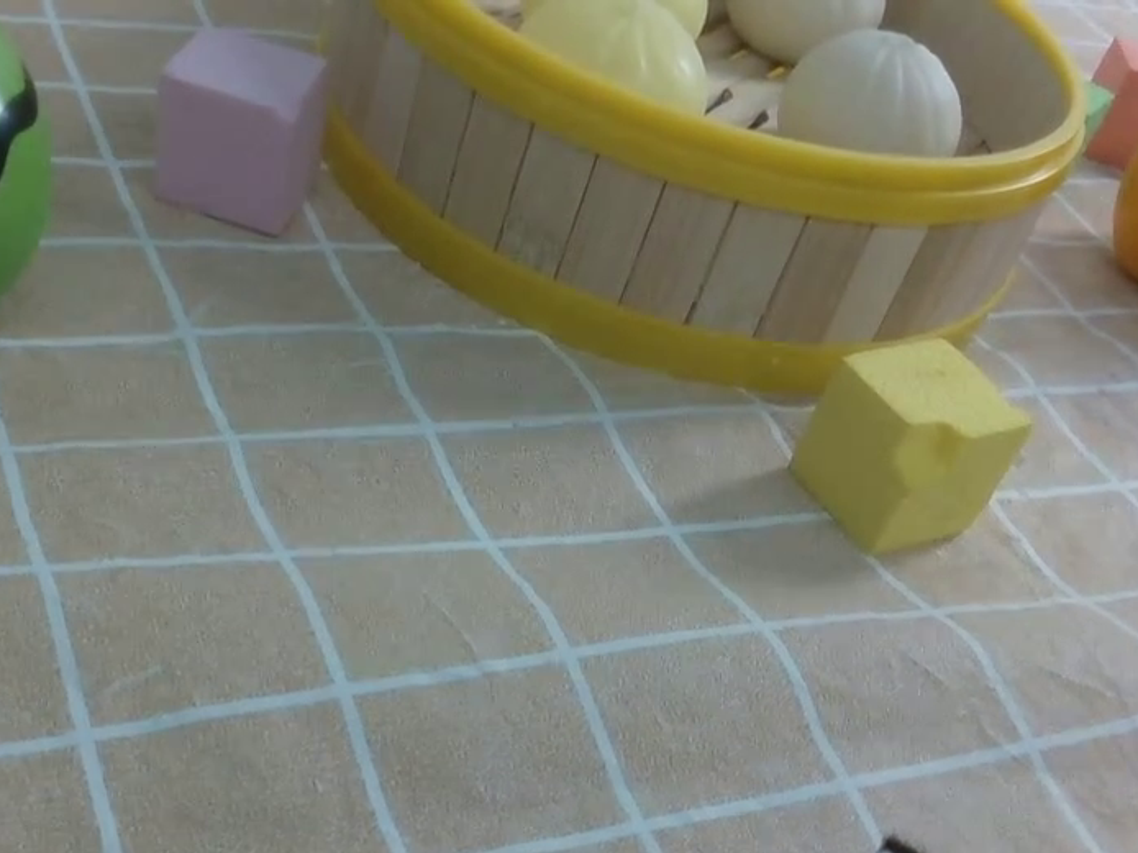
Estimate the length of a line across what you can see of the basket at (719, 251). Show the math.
Actual size ~ 17.9 cm
Edge pixels: (350, 197), (1048, 197)
Size in pixels = 1048 - 350 = 698 px
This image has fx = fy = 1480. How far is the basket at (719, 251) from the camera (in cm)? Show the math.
Depth = focal length * actual size / size in pixels = 1480 * 17.9 / 698 = 38.0 cm
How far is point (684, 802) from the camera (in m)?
0.276
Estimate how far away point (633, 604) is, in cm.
31.1
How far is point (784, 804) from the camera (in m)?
0.282
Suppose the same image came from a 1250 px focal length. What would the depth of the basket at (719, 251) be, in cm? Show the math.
Depth = focal length * actual size / size in pixels = 1250 * 17.9 / 698 = 32.1 cm
